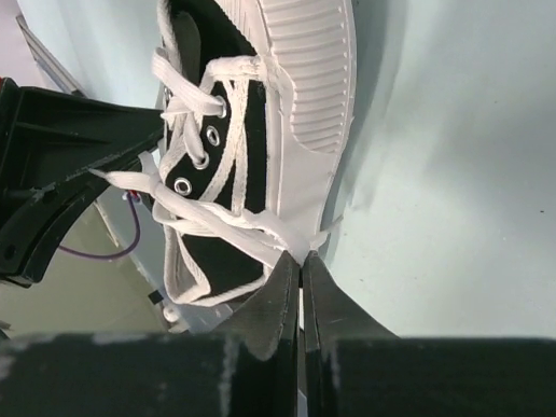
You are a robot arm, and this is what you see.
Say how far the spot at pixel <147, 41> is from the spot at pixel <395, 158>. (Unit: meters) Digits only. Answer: 0.226
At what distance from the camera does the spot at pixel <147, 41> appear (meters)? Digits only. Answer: 0.313
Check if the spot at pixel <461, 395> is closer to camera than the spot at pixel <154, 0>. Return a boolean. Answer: true
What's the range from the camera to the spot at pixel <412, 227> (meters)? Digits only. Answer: 0.184
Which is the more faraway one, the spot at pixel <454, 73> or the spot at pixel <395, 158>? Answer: spot at pixel <395, 158>
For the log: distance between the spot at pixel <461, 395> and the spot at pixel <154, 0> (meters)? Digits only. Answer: 0.297
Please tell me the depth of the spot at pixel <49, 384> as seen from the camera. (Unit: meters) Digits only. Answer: 0.033
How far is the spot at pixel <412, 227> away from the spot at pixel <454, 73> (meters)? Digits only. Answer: 0.074
